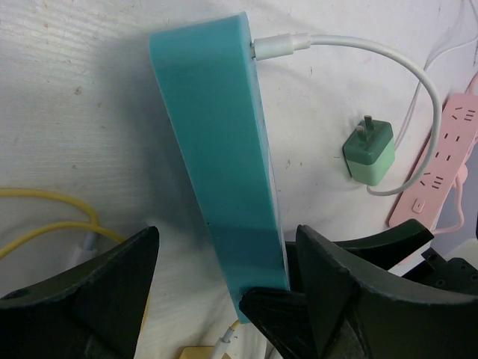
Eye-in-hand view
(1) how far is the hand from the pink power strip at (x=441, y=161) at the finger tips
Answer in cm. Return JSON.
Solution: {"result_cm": 33.5}
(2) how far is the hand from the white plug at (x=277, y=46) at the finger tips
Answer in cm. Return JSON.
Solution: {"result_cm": 8.8}
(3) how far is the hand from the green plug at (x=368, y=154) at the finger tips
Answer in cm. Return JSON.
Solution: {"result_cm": 14.7}
